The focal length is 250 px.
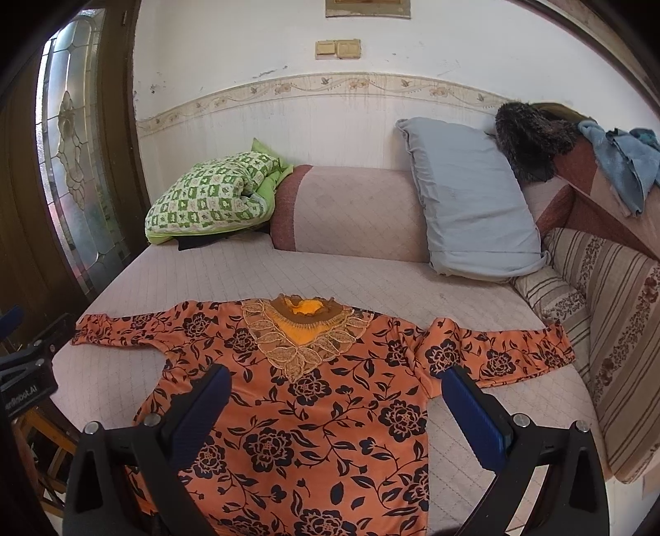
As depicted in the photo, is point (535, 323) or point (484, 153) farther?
point (484, 153)

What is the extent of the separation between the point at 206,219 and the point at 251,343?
48.4 cm

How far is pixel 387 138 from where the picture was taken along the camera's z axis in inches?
32.80

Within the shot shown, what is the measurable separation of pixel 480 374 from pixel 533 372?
5.67 inches

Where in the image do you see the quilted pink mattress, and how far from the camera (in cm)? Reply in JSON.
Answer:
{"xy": [330, 272], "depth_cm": 67.3}

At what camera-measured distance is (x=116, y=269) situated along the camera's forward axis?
0.930 metres

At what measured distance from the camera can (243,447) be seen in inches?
11.10

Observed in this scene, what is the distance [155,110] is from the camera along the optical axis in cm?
83.2

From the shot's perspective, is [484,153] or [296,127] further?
[296,127]

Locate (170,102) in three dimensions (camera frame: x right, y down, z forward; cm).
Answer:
(-79.9, -92.5, 81.2)

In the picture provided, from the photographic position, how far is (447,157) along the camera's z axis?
2.092 feet

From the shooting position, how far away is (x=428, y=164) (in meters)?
0.632

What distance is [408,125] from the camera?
69.9 centimetres

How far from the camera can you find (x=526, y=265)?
576mm

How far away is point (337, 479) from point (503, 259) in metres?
0.642

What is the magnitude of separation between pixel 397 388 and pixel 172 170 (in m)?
1.407

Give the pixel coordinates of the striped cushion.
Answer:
(611, 330)

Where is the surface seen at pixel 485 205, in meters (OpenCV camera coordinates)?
(0.422, -0.234, 0.595)

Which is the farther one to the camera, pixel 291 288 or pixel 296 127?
pixel 296 127
